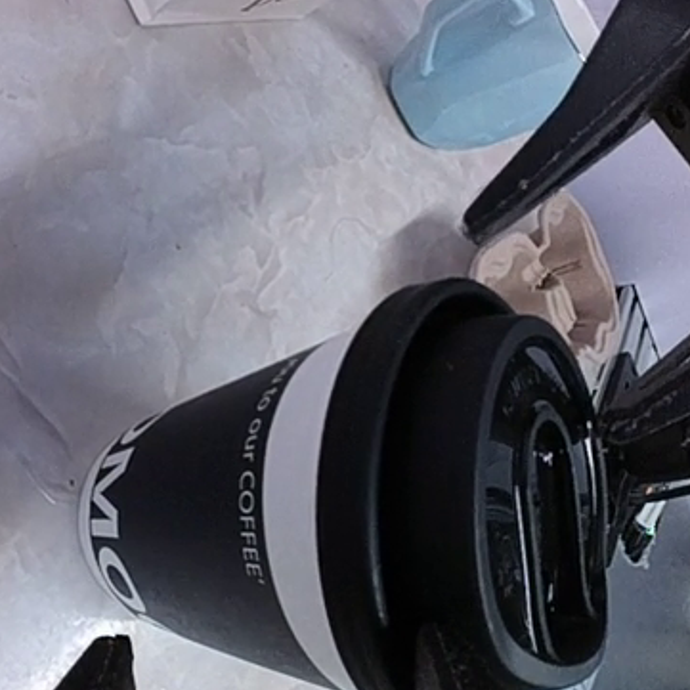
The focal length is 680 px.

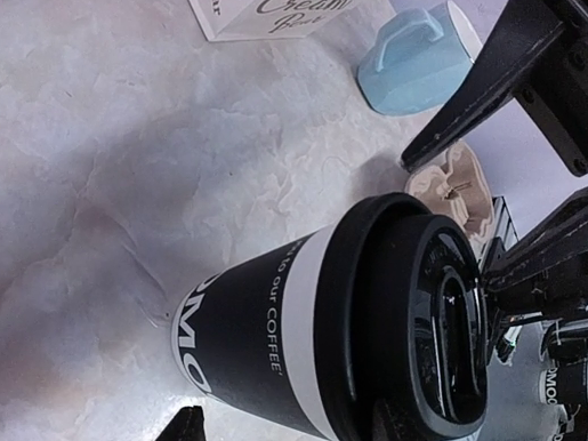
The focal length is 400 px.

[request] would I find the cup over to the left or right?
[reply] right
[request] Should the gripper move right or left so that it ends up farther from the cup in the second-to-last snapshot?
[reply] left
